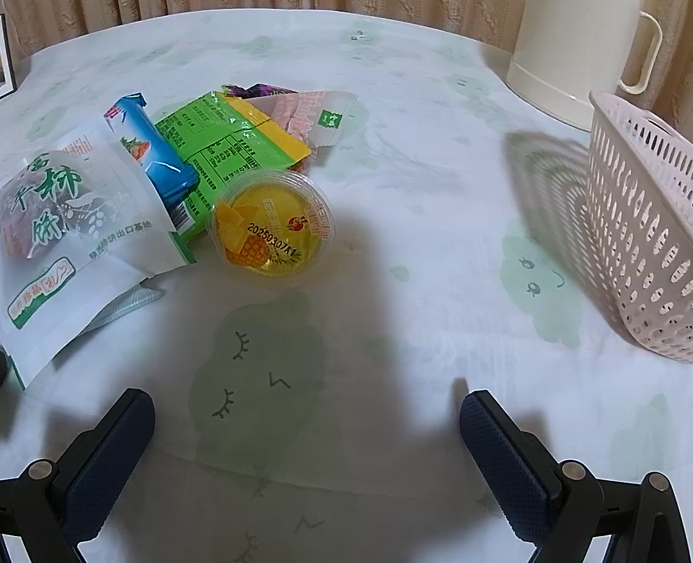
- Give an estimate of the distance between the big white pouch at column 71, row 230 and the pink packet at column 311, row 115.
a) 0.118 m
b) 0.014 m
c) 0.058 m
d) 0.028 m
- a) 0.118 m
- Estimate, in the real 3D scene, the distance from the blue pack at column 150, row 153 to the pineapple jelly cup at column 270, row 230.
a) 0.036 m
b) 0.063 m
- b) 0.063 m
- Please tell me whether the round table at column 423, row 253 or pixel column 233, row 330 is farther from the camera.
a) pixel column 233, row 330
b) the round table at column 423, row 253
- b) the round table at column 423, row 253
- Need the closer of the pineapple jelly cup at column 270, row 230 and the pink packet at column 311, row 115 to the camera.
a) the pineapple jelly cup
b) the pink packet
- a) the pineapple jelly cup
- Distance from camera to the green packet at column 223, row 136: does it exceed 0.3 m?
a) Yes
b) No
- b) No
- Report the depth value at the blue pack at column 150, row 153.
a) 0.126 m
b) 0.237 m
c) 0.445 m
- a) 0.126 m
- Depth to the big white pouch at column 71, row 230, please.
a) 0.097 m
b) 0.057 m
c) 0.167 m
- a) 0.097 m
